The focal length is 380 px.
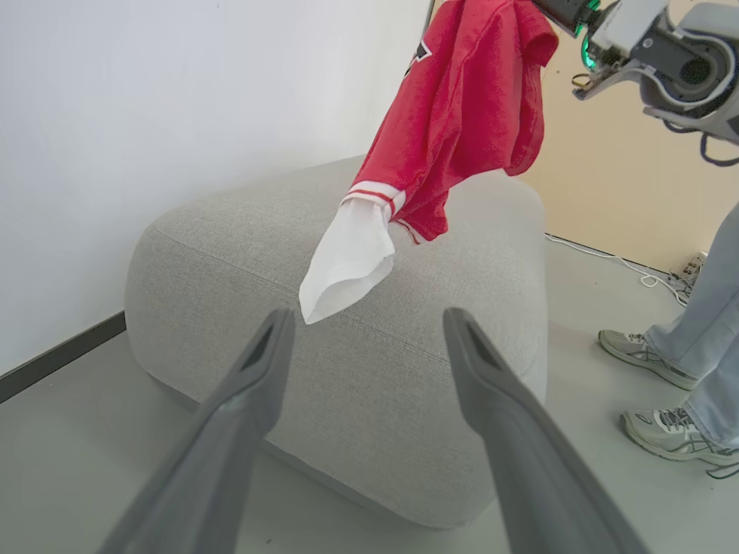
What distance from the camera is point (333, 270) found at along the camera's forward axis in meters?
0.270

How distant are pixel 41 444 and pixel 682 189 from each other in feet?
7.003

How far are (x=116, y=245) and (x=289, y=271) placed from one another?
44.7cm

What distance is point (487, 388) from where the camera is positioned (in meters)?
0.080

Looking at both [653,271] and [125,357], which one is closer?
[125,357]

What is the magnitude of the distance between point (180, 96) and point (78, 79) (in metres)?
0.182

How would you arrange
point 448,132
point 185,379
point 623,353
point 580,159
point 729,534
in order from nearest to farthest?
point 448,132 < point 185,379 < point 729,534 < point 623,353 < point 580,159

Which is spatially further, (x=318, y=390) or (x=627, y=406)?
(x=627, y=406)

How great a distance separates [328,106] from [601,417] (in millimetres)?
1102

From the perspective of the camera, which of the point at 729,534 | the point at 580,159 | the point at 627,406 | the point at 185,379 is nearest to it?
the point at 185,379

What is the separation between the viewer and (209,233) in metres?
0.464

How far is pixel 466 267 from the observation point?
0.488m

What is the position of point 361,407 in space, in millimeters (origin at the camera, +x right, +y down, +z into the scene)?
(-8, 138, 404)

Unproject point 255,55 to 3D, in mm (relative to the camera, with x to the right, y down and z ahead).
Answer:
(-242, -473, 790)

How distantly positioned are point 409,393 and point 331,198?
12.83 inches

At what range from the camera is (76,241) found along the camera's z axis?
0.605 metres

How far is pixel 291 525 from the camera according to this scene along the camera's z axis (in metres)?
0.522

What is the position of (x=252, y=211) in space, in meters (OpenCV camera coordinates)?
(-0.156, -0.088, 0.511)

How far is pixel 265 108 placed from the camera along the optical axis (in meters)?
0.889

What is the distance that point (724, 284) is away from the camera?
0.767 metres

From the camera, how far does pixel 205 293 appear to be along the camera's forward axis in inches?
17.43

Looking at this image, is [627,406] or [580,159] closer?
[627,406]

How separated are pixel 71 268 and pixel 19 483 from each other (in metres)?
0.317
